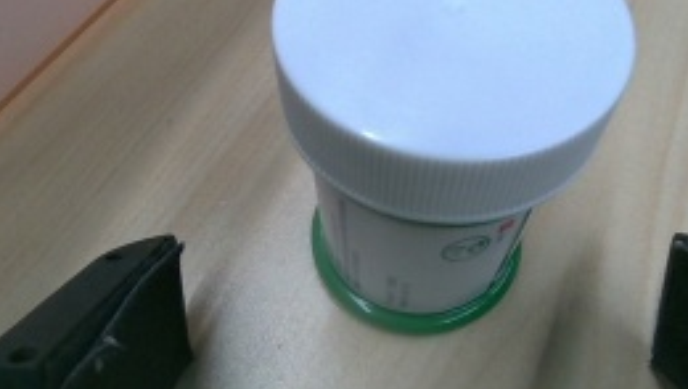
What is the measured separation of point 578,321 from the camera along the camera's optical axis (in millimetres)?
105

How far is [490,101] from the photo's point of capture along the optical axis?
0.06 meters

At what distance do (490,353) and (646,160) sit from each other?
0.06 m

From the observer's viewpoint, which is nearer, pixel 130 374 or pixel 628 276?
pixel 130 374

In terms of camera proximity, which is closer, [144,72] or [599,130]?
[599,130]

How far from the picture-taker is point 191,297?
0.353 feet

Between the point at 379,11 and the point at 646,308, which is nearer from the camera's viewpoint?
the point at 379,11

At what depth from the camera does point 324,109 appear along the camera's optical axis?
59 mm

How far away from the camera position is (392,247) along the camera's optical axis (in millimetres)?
76

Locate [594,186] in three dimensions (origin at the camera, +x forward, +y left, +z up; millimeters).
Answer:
(120, -53, 2)

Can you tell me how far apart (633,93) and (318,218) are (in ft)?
0.26

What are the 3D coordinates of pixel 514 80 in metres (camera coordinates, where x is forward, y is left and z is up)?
(0.060, -0.018, 0.012)

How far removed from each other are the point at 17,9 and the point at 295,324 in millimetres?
86

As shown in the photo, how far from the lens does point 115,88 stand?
0.13m

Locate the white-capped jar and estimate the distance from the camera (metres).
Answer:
(440, 109), 0.058 metres

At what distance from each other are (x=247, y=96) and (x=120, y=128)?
28 mm

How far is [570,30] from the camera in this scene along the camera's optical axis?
0.06 m

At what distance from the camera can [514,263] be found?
4.27 inches
